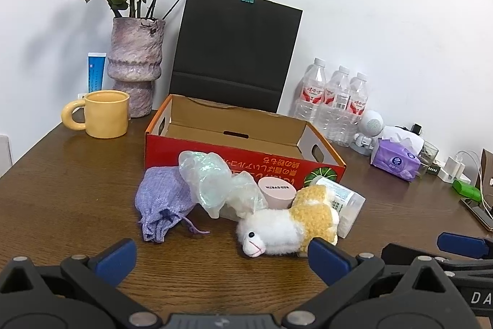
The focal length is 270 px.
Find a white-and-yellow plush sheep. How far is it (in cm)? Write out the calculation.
Pixel: (268, 231)
Endpoints: (241, 244), (335, 210)
Size in the image = √((335 - 241)² + (244 - 210)²) = 100 px
Actual size ≈ 11.4 cm
Depth = focal length × actual size / size in the image = 270 × 11.4 / 100 = 30.8 cm
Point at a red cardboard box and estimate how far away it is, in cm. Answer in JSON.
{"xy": [262, 144], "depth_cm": 63.0}
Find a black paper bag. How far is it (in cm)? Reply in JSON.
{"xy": [234, 52], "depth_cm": 55.2}
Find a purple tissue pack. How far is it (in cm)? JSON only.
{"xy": [390, 157], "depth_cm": 63.8}
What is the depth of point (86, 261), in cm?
9.4
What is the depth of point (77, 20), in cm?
58.0
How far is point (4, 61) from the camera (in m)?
0.596
